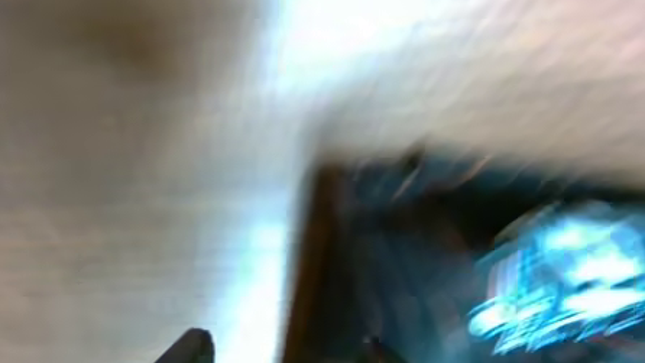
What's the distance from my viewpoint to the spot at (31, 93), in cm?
13 cm or so.

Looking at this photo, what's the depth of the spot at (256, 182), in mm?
The depth is 154 mm.

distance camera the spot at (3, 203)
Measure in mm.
Around 140 mm.

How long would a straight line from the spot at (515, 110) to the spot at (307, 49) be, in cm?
That's roughly 7 cm.

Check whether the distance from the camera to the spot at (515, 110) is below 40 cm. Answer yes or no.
Yes

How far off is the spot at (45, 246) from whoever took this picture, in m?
It's roughly 0.15 m from the lens.

